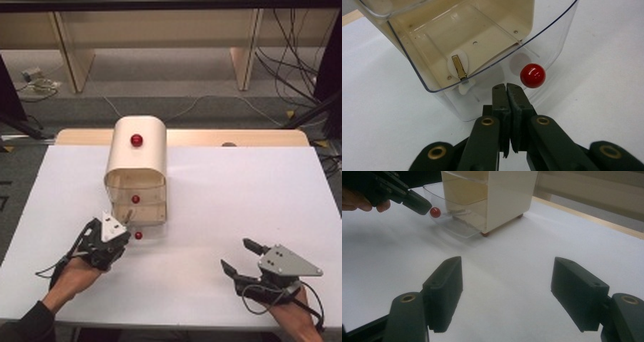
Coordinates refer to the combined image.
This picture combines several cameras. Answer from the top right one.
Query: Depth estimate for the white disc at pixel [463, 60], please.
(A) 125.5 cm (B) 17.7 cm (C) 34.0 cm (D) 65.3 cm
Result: (B)
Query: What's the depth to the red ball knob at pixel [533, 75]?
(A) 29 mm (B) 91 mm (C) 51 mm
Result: (B)
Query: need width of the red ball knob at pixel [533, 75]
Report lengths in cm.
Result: 1.5 cm
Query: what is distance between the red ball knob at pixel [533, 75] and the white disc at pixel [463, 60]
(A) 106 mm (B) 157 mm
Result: (A)
